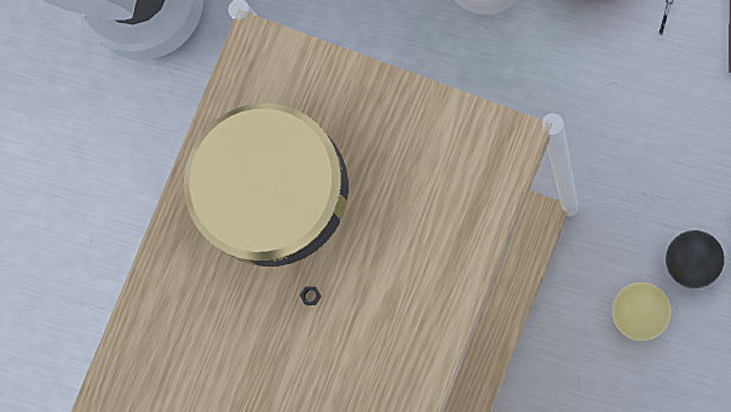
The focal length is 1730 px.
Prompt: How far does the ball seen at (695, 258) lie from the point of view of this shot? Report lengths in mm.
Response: 1164

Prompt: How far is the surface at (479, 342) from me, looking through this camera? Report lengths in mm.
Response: 1201

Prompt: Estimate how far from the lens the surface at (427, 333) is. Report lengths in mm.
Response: 928

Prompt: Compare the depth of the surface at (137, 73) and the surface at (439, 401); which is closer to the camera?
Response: surface at (439, 401)

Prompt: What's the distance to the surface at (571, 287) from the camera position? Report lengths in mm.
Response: 1213

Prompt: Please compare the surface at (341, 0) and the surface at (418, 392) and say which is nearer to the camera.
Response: surface at (418, 392)

